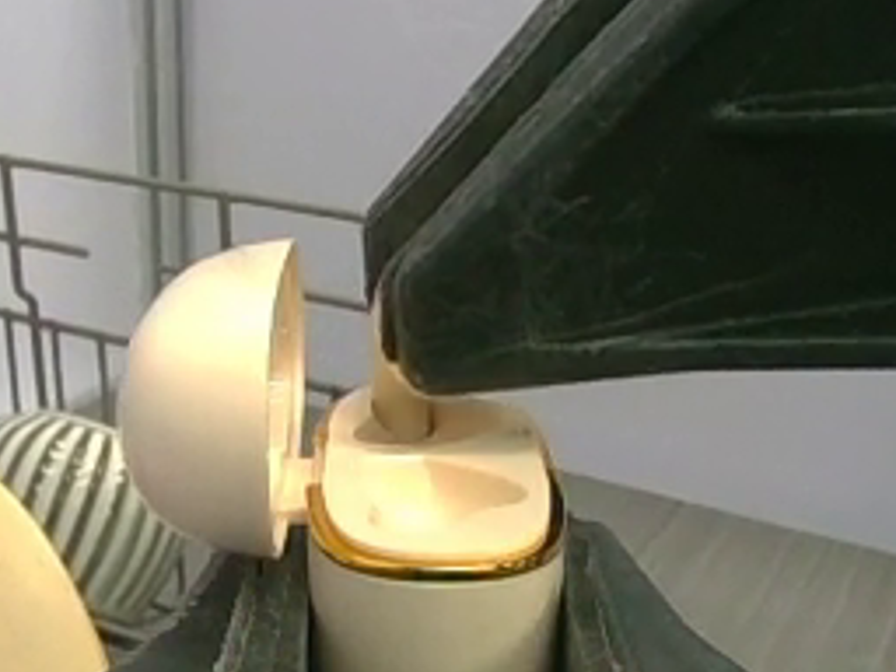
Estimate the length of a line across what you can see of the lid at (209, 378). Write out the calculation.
Real span ≈ 2.4 cm
Edges: (207, 261), (213, 548)
Span in the image = sqrt((213 - 207)^2 + (548 - 261)^2) = 287 px
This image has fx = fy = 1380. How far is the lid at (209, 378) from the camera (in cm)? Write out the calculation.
Distance from the camera = focal length * real span / span in the image = 1380 * 2.4 / 287 = 11.5 cm
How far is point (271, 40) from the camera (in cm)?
94.2
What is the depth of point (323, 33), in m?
0.922
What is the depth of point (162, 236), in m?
1.015
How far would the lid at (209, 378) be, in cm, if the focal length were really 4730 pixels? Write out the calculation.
Distance from the camera = focal length * real span / span in the image = 4730 * 2.4 / 287 = 39.6 cm
